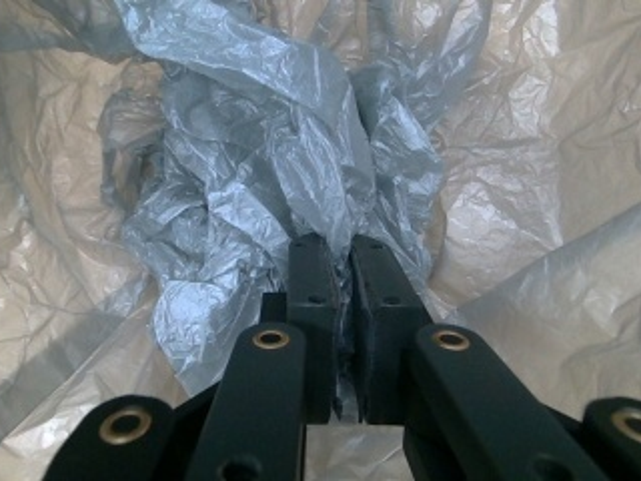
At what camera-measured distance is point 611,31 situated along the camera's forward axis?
7.75 inches

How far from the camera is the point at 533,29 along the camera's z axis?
7.65 inches

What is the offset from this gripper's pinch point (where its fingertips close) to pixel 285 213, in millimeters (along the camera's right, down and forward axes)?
(-13, -14, 10)

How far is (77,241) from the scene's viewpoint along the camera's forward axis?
0.175 m

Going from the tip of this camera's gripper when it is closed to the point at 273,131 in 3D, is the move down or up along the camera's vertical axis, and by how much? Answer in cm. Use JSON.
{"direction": "up", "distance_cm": 3.8}

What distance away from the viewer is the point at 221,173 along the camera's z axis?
0.446 ft

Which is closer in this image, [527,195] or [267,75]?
[267,75]

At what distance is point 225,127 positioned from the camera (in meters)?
0.137

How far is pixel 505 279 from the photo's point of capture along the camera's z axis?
17.6 centimetres

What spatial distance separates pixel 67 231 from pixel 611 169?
0.736ft

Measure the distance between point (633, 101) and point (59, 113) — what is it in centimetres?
24.5

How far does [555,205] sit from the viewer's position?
17.9 cm

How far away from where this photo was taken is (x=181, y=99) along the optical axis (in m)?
0.141

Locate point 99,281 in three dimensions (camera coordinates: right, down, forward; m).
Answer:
(-0.090, 0.017, 0.172)

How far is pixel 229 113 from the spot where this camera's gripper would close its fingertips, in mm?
61

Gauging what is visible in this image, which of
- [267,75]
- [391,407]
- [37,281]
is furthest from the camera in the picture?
[37,281]

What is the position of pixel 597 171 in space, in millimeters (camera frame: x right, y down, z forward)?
(112, -28, 181)

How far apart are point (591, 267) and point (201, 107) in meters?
0.157

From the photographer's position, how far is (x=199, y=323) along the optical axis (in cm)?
12.5

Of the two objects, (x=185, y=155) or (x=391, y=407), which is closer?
(x=391, y=407)

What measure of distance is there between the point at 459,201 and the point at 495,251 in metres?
0.024

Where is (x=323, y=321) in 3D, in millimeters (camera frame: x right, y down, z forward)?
(0, 15, 80)

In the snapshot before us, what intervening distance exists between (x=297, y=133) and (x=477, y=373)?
0.079m

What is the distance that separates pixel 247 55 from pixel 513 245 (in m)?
0.124

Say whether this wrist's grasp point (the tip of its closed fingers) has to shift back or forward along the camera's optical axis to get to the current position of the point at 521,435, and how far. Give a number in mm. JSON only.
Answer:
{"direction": "back", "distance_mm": 58}

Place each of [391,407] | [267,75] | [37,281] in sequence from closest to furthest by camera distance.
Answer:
[391,407] < [267,75] < [37,281]

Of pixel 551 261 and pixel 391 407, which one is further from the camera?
pixel 551 261
